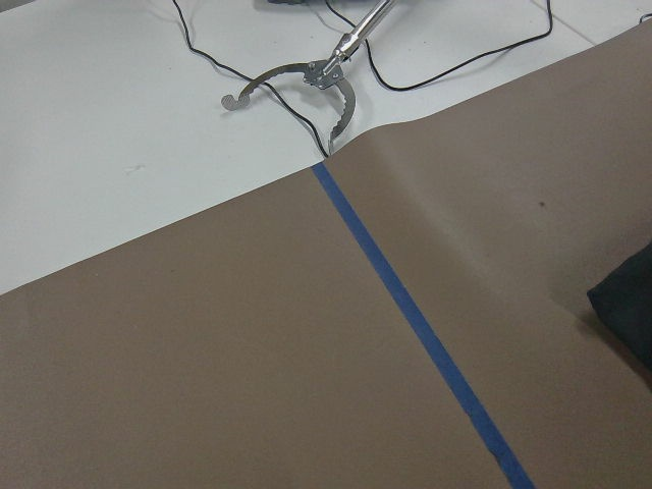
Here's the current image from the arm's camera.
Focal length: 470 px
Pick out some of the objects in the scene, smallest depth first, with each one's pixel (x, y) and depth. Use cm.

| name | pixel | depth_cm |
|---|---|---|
| black fabric object | [622, 301] | 27.5 |
| metal oil filter pliers | [321, 74] | 56.1 |

